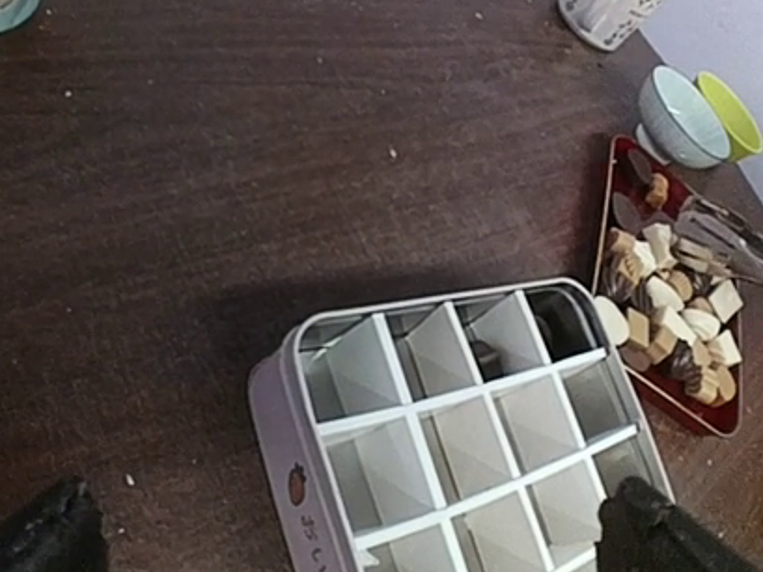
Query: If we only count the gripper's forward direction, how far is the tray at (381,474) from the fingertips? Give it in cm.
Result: 12.0 centimeters.
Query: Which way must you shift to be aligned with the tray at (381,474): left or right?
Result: Right.
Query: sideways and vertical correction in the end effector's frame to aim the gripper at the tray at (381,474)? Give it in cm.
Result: Right 1.3 centimeters, down 12.9 centimeters.
